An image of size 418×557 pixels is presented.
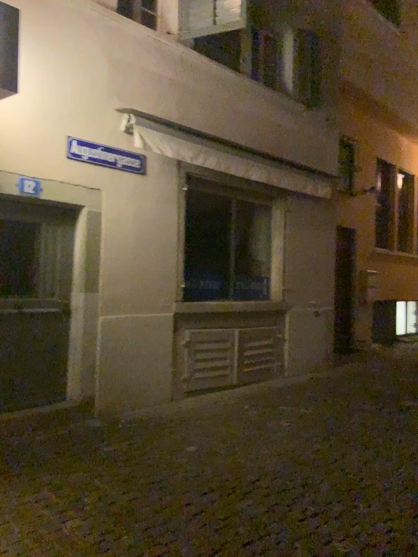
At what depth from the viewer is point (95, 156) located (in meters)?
4.64

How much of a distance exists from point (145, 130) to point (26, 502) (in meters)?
3.55

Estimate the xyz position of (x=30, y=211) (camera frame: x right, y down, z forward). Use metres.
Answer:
(-1.66, -0.57, 4.36)

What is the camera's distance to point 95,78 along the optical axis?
467 cm

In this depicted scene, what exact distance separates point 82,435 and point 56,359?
83 cm

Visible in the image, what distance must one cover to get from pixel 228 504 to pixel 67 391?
2.14 metres

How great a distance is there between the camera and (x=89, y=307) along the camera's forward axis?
4680mm

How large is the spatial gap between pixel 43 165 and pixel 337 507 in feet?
12.1

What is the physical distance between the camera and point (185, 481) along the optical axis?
3361mm

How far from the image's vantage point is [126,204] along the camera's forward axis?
4902 mm

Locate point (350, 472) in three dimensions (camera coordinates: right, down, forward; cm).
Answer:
(112, 157, 366)

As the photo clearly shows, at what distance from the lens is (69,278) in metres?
4.56

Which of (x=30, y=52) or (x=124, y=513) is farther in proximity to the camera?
(x=30, y=52)

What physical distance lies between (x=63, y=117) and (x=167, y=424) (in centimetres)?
307

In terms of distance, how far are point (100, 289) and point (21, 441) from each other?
5.19 ft

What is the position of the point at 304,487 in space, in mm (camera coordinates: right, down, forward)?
(696, 1549, 3359)

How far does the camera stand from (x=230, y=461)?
3.73 meters

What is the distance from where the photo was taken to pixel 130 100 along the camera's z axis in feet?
16.3

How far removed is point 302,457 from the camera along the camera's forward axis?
12.8 ft
